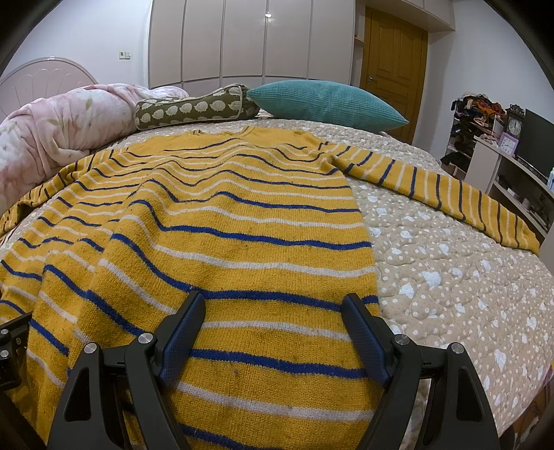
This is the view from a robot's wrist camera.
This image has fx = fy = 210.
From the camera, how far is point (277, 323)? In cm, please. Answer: That's 10.0 cm.
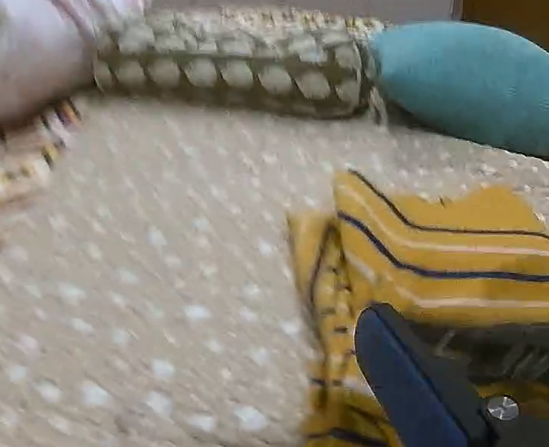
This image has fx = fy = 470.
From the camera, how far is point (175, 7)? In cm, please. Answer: That's 206.0 cm.
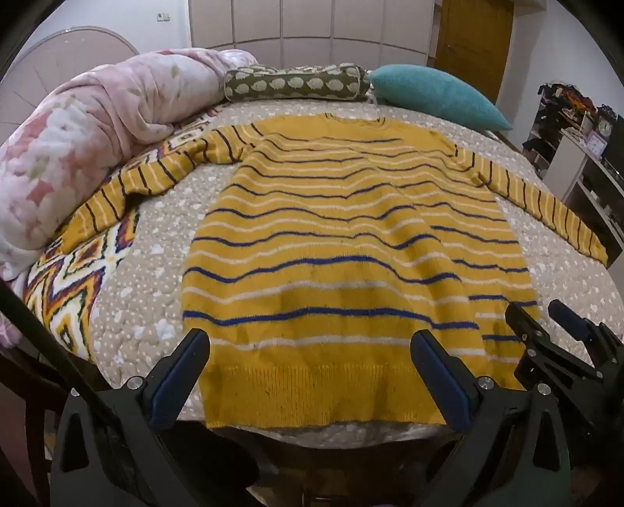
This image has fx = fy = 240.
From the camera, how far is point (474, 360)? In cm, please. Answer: That's 13.7 cm.
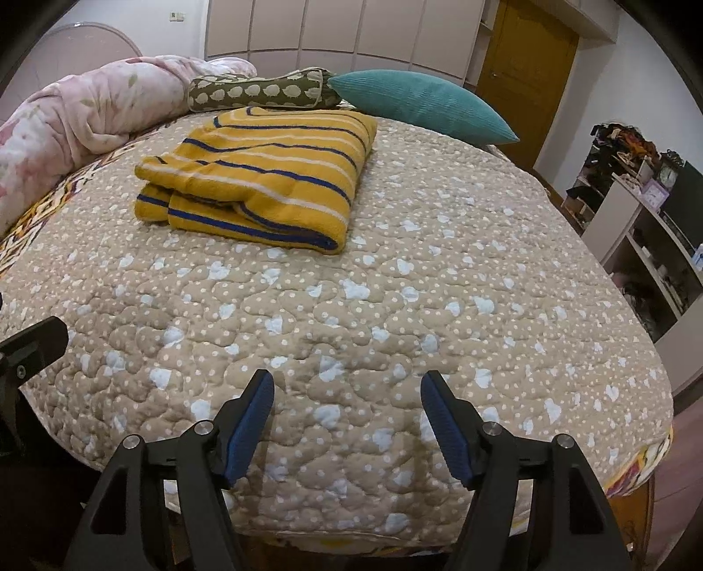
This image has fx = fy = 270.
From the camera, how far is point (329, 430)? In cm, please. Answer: That's 12.5 cm.
